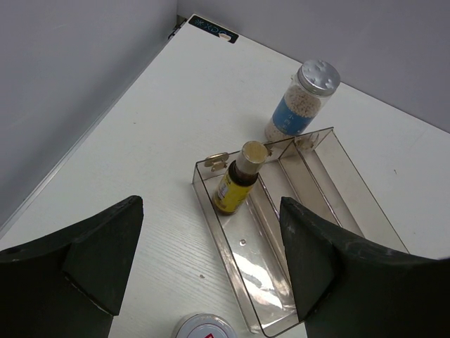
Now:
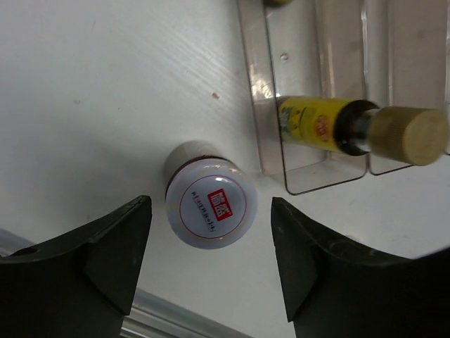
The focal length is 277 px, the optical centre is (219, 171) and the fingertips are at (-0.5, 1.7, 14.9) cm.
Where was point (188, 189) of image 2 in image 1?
[188, 337]
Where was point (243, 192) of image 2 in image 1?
[227, 335]
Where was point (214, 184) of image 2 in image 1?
[204, 331]
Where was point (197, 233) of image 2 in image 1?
out of view
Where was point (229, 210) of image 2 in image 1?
out of view
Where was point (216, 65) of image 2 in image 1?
[199, 256]
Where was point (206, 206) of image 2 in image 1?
out of view
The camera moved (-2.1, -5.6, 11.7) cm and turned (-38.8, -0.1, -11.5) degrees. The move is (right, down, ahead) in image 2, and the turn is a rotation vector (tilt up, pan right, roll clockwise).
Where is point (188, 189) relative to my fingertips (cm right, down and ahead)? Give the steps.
In image 1: (188, 337)
Lens distortion: small
Corrected for the turn = (188, 337) rotated by (38.8, 0.1, 11.5) degrees = (182, 126)
Shift in y = 126 - 189 = -63 px
Pixels from centre = 126 - 171 = -45 px
Depth = (focal length · move down - pixels from centre · move ahead) / shift = (277 · (-5.6) - (-45) · 11.7) / (-63) = (-1551.2 - (-526.5)) / (-63) = -1024.7 / (-63) = 16.3 cm
Right of the camera = (x - centre x) · depth / focal length = (188 - 219) · 16.3 / 277 = -1.8 cm
Down from the camera = (y - centre y) · depth / focal length = (189 - 171) · 16.3 / 277 = 1.1 cm
Offset = (right, down, depth) - fingertips = (-1.8, 1.1, 16.3) - (-0.5, 1.7, 14.9) = (-1.3, -0.6, 1.4) cm
Between the fingers? maybe
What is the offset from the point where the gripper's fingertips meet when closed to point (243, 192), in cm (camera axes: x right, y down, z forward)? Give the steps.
In image 1: (227, 335)
Lens distortion: small
Corrected for the turn = (227, 335) rotated by (38.8, 0.1, 11.5) degrees = (216, 131)
Shift in y = 131 - 192 = -61 px
Pixels from centre = 131 - 171 = -40 px
Depth = (focal length · move down - pixels from centre · move ahead) / shift = (277 · (-5.6) - (-40) · 11.7) / (-61) = (-1551.2 - (-468)) / (-61) = -1083.2 / (-61) = 17.8 cm
Right of the camera = (x - centre x) · depth / focal length = (243 - 219) · 17.8 / 277 = 1.5 cm
Down from the camera = (y - centre y) · depth / focal length = (192 - 171) · 17.8 / 277 = 1.3 cm
Offset = (right, down, depth) - fingertips = (1.5, 1.3, 17.8) - (-0.5, 1.7, 14.9) = (2.0, -0.4, 2.9) cm
Between the fingers? no
